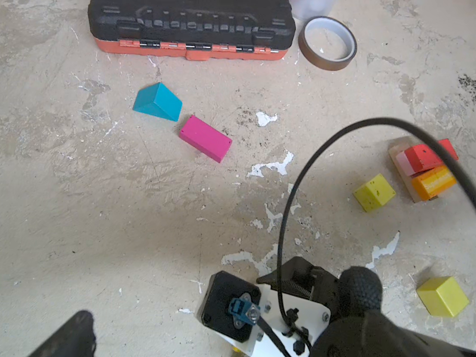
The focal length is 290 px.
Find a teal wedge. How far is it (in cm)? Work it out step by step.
Position in the image: (158, 102)
Edge pixels: (137, 94), (181, 106)
Apparent size = sqrt((181 - 137)^2 + (106 - 94)^2) = 46 px
Actual size: about 5.6 cm
Depth = focal length * actual size / apparent size = 290 * 5.6 / 46 = 35.3 cm
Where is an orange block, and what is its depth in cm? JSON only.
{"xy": [433, 181], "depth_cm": 36.9}
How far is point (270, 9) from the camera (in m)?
0.391
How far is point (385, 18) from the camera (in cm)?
52.3
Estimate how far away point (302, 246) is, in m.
0.337
